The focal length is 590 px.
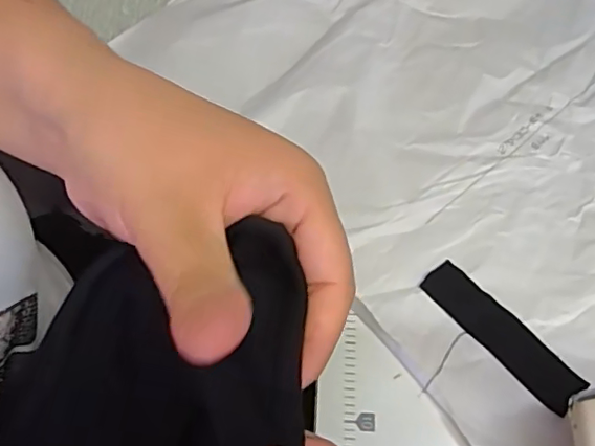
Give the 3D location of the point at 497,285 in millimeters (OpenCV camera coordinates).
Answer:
(138, 43, 402)

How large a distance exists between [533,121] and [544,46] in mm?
86

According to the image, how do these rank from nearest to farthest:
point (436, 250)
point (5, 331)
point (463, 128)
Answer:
point (5, 331) → point (436, 250) → point (463, 128)

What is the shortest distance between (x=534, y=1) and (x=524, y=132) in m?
0.154

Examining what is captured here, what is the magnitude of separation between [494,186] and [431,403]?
176 millimetres

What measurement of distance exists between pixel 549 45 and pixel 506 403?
0.319 m

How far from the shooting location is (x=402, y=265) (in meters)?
0.409

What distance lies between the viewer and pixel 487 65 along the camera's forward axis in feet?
1.647

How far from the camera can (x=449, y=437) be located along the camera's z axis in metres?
0.351

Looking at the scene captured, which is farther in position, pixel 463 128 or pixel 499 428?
pixel 463 128

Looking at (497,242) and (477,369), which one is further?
(497,242)

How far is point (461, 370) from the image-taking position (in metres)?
0.371

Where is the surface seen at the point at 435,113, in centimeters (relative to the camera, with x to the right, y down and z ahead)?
(11.2, -8.9, 47.8)

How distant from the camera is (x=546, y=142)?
0.461 metres

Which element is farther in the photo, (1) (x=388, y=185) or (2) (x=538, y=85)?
(2) (x=538, y=85)

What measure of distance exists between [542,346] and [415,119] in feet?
0.654

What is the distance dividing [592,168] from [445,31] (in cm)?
17.7

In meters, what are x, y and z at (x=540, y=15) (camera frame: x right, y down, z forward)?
(0.218, -0.187, 0.527)

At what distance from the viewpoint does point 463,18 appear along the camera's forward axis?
53.1cm

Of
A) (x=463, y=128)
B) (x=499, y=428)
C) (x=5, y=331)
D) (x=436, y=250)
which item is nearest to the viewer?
(x=5, y=331)

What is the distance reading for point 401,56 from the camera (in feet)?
1.663

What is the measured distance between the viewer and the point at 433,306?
39.5cm

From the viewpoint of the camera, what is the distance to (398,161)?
0.448 metres
